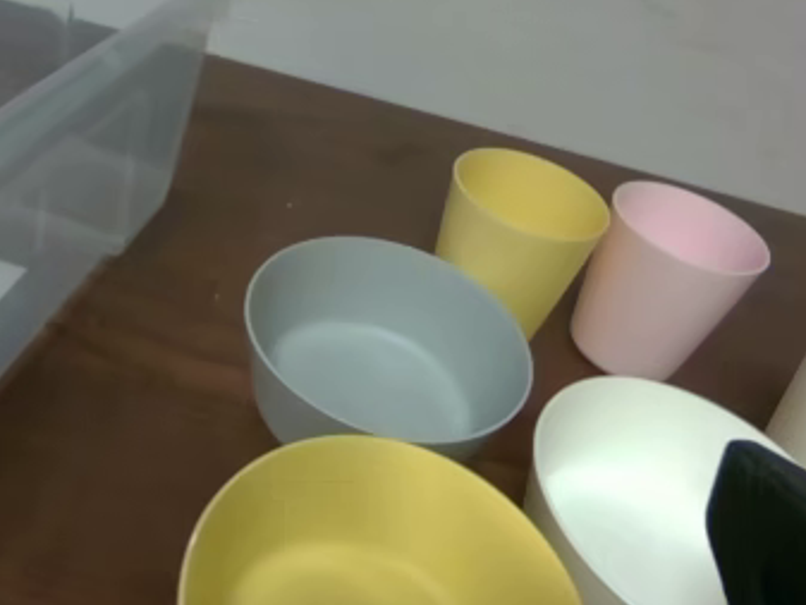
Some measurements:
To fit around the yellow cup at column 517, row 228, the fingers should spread 6.9cm.
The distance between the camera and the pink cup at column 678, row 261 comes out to 34.1cm.
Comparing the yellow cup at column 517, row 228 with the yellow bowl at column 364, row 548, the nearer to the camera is the yellow bowl.
